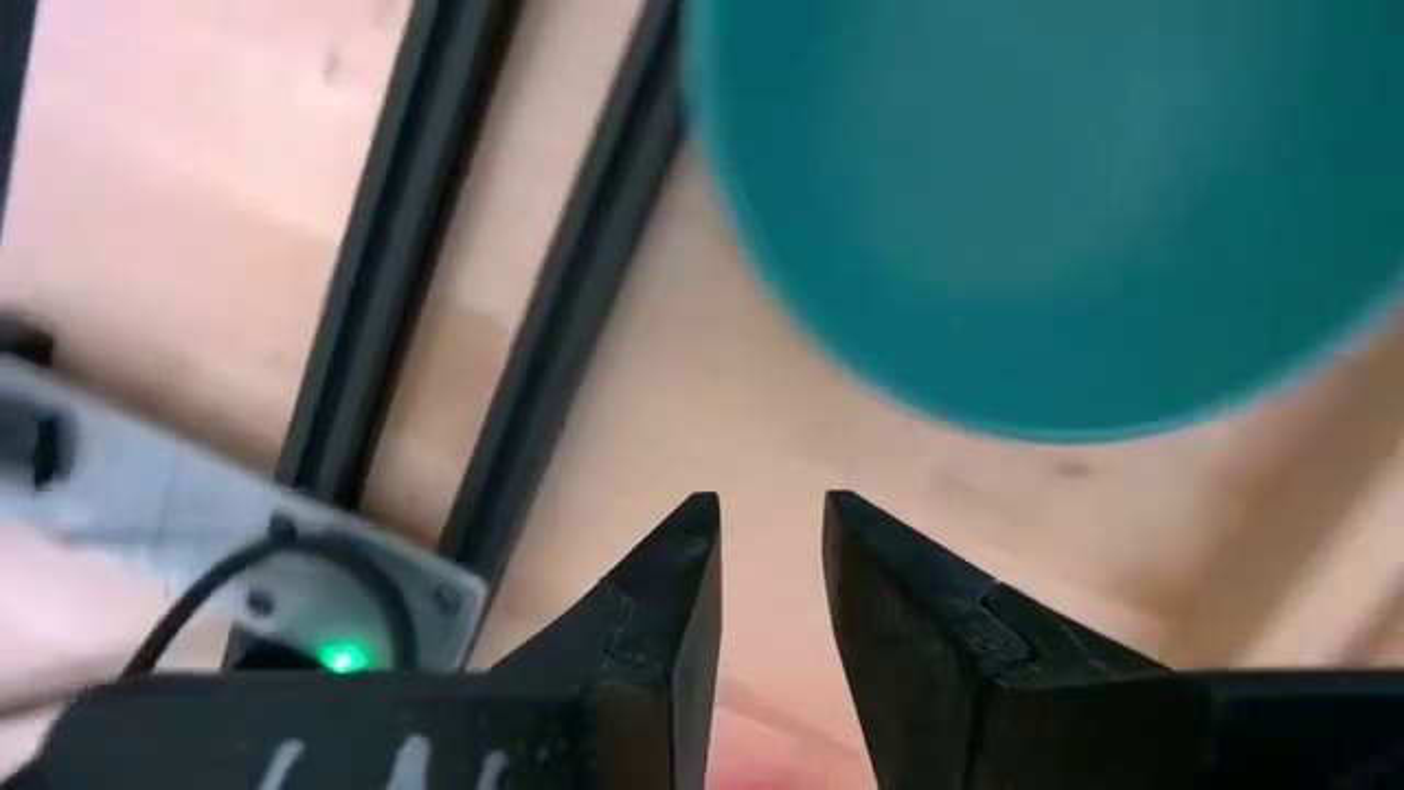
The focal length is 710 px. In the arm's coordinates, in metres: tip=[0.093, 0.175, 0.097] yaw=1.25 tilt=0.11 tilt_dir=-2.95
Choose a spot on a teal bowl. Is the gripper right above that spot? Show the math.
Teal bowl: at (1054, 198)
Going straight down, the gripper lands at: (762, 370)
Error right in the picture ≈ 0.077 m
Error up in the picture ≈ 0.051 m
Picture right, in the arm's axes = (cos(yaw), sin(yaw)) = (cos(1.25), sin(1.25)) = (0.315, 0.949)
Picture up, in the arm's axes = (-sin(yaw), cos(yaw)) = (-0.949, 0.315)
Move = error right * picture right + error up * picture up = 0.077 * (0.315, 0.949) + 0.051 * (-0.949, 0.315) = (-0.024, 0.089) m
Goal = tip + move = (0.093, 0.175) + (-0.024, 0.089) = (0.069, 0.264) m
Length of the move = sqrt((-0.024)^2 + 0.089^2) = 0.092 m
Lined up (within 0.02 m)? 0.092 >= 0.02, so no
